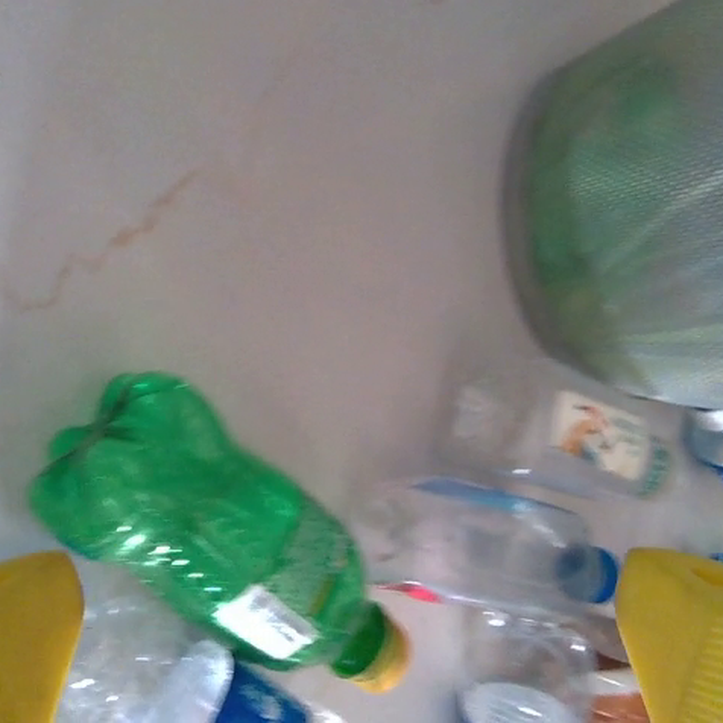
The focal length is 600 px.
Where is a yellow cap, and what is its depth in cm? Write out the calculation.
Pixel: (386, 659)
Edge pixels: (368, 691), (403, 632)
Apparent size = √((403 − 368)² + (691 − 632)²) = 69 px
True size ≈ 2.6 cm
Depth = focal length × true size / apparent size = 600 × 2.6 / 69 = 22.6 cm
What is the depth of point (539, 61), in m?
0.347
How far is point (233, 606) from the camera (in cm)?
18.6
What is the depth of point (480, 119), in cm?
32.2
